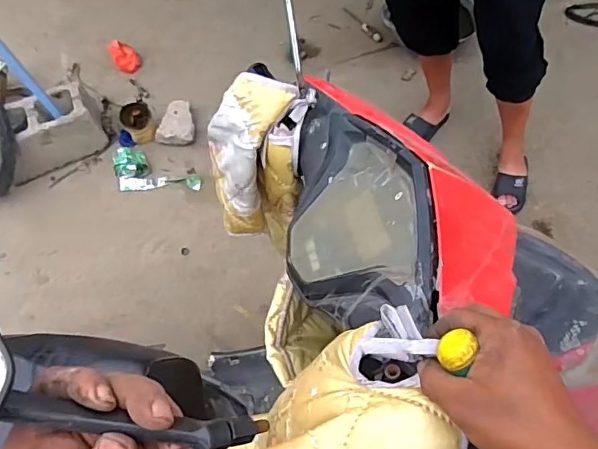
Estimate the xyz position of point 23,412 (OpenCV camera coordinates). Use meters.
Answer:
(-0.131, 0.090, 0.240)

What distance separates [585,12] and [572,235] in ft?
2.113

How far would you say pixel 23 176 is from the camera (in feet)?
5.148

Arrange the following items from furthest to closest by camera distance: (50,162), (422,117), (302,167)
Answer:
1. (50,162)
2. (422,117)
3. (302,167)

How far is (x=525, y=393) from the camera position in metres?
0.293

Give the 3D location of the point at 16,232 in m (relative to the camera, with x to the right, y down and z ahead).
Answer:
(-0.857, 0.026, 1.573)

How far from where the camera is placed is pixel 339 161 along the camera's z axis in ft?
1.739

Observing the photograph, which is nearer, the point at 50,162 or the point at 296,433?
the point at 296,433

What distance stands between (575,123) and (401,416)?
1.223 meters

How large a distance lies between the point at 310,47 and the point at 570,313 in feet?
4.056

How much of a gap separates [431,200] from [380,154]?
0.084 meters

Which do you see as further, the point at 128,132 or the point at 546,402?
the point at 128,132

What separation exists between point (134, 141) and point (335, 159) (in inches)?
48.22

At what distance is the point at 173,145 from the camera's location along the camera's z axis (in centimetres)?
159.3

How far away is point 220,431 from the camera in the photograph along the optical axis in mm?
259

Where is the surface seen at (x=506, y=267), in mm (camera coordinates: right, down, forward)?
(209, 44, 488)

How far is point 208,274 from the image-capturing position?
144.3 centimetres

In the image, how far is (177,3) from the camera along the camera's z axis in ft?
5.993

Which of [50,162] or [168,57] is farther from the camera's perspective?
[168,57]

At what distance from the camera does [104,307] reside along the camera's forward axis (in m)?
1.432

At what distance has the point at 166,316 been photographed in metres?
1.406

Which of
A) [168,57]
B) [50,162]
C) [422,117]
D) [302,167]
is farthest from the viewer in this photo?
[168,57]

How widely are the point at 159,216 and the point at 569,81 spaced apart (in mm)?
1214
